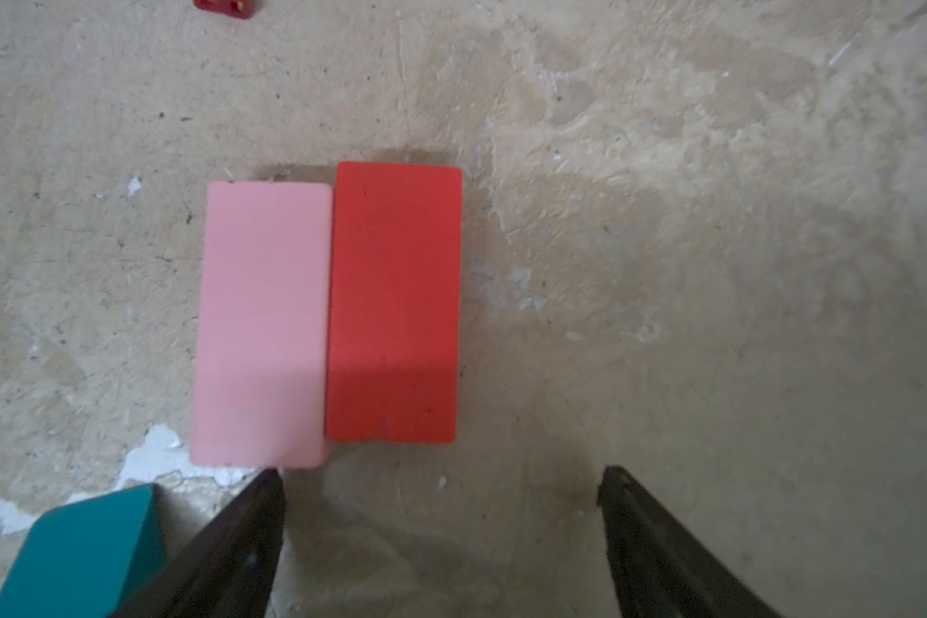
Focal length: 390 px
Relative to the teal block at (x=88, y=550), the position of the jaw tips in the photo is higher.
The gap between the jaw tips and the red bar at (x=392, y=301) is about 0.046 m.
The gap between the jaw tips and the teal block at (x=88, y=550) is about 0.080 m.
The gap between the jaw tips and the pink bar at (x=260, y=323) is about 0.056 m.
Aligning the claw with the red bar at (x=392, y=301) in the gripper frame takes 0.010 m to the left and 0.042 m up.
